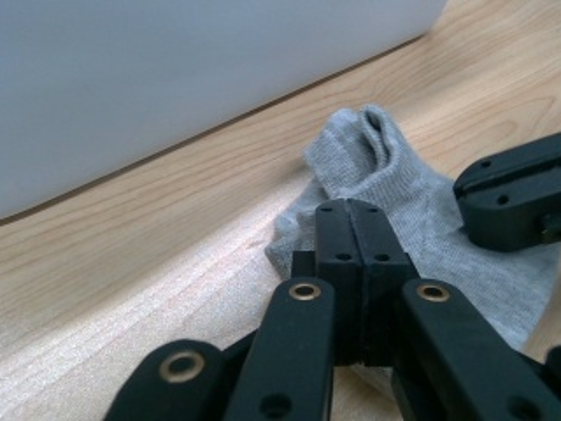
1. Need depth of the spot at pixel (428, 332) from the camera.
58 mm
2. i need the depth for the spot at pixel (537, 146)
107 mm
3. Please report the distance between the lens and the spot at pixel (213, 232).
135 mm
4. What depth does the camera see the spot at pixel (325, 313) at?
64 mm
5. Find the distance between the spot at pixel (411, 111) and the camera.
193 mm
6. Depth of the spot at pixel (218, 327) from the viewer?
115 mm
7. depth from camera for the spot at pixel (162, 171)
149 mm
